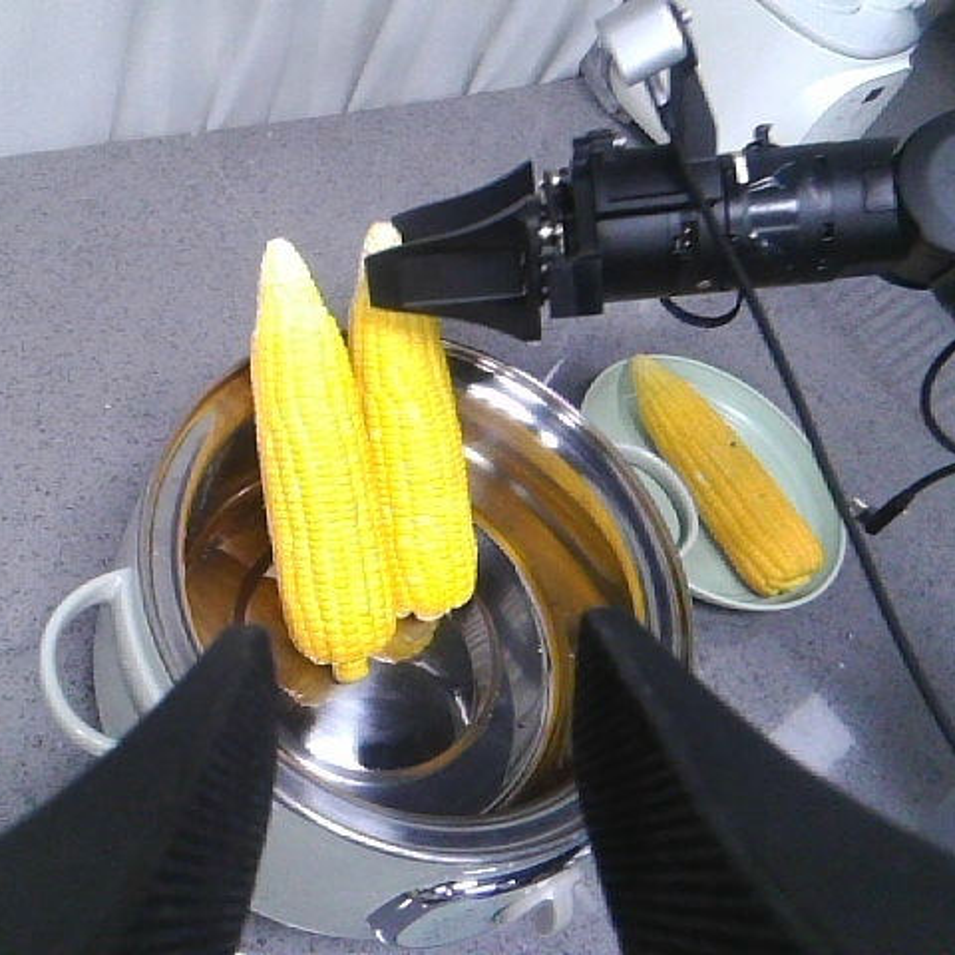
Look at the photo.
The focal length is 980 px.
Prompt: Which is nearer to the camera, would you say: the corn at x=766, y=538 or the green plate?
Response: The corn

Prompt: What width must the gripper clear to close on the corn at x=766, y=538?
Response: 4.8 centimetres

Prompt: Length of the corn at x=766, y=538 (longest side)?
Response: 18.3 centimetres

